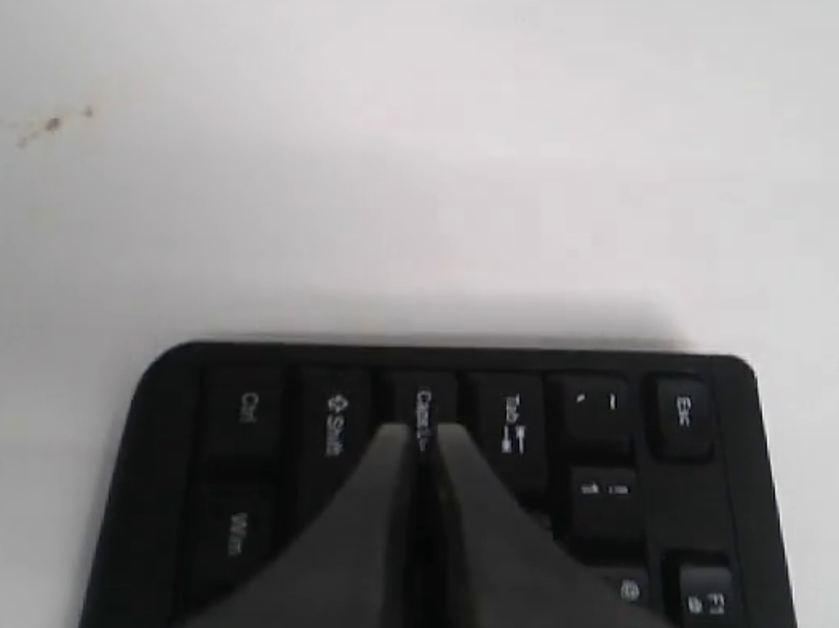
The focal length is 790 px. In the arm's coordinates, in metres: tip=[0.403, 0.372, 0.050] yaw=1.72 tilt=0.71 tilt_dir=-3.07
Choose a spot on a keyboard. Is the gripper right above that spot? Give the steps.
Keyboard: at (630, 451)
Where the gripper would land: (391, 547)
Error right in the image ≈ 0.050 m
Error up in the image ≈ 0.020 m
Image right, in the arm's axes = (cos(yaw), sin(yaw)) = (cos(1.72), sin(1.72)) = (-0.149, 0.989)
Image up, in the arm's axes = (-sin(yaw), cos(yaw)) = (-0.989, -0.149)
Move = error right * image right + error up * image up = 0.050 * (-0.149, 0.989) + 0.020 * (-0.989, -0.149) = (-0.027, 0.046) m
Target = tip + move = (0.403, 0.372) + (-0.027, 0.046) = (0.376, 0.418) m
Distance to move = sqrt((-0.027)^2 + 0.046^2) = 0.053 m
Lined up (within 0.02 m)? 0.053 >= 0.02, so no
